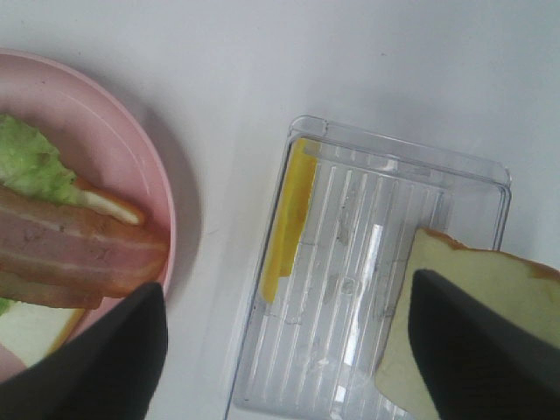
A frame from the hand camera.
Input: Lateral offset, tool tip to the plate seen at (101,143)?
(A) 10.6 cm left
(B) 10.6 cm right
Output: A
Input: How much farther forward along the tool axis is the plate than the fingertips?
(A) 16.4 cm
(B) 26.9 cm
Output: A
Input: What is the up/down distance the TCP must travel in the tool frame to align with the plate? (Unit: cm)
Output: 0.4 cm up
